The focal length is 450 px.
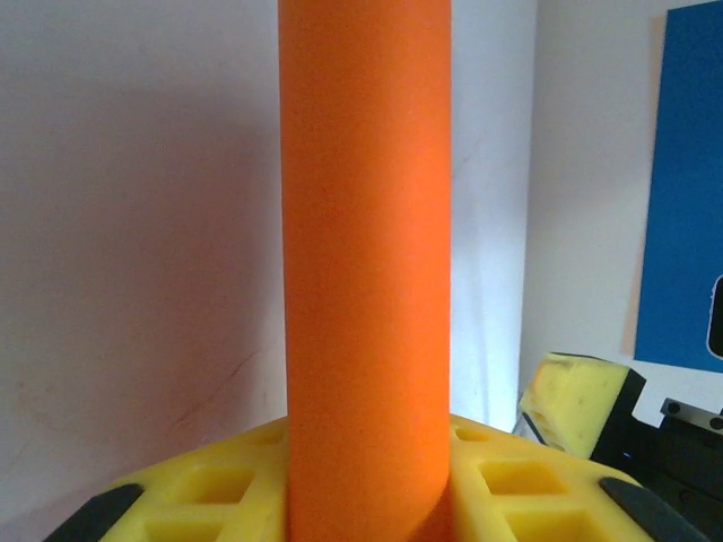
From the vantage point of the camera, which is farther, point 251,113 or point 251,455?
point 251,113

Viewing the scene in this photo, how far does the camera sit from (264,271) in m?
0.157

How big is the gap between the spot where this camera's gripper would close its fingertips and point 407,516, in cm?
3.5

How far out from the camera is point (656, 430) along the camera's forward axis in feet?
0.730

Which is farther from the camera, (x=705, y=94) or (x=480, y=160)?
(x=705, y=94)

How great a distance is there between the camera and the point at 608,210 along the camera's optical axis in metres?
0.547

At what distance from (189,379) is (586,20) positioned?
610mm

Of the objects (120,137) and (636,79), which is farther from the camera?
(636,79)

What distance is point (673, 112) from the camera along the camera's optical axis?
0.501 metres

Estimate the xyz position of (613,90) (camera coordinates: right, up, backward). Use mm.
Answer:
(301, 215, -526)

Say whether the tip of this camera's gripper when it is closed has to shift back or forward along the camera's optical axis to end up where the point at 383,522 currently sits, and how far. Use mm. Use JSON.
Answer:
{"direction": "back", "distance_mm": 36}

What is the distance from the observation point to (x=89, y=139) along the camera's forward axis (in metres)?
0.103

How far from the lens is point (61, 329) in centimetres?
10.1

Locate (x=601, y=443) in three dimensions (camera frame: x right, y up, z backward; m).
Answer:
(0.121, -0.087, -0.222)

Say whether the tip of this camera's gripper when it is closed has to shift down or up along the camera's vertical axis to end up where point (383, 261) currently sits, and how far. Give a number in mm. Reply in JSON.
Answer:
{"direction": "up", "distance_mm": 36}

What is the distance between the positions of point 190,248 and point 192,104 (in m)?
0.041

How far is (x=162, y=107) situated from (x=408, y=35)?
87 millimetres

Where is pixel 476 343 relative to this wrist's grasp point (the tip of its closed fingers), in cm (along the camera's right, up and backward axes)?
(9.8, -2.9, -29.4)

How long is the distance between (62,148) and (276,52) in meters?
0.081

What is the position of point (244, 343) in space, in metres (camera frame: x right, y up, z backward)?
(-0.040, -0.025, -0.151)

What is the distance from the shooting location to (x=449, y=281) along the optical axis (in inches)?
2.51

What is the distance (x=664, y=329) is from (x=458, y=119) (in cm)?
41.9

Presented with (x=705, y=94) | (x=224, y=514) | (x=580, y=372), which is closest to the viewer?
(x=224, y=514)

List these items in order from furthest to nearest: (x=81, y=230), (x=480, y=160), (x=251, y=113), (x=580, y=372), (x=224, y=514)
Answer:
(x=480, y=160) → (x=580, y=372) → (x=251, y=113) → (x=81, y=230) → (x=224, y=514)

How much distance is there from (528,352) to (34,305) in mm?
621

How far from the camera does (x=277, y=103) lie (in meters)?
0.155

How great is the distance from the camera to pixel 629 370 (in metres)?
0.226
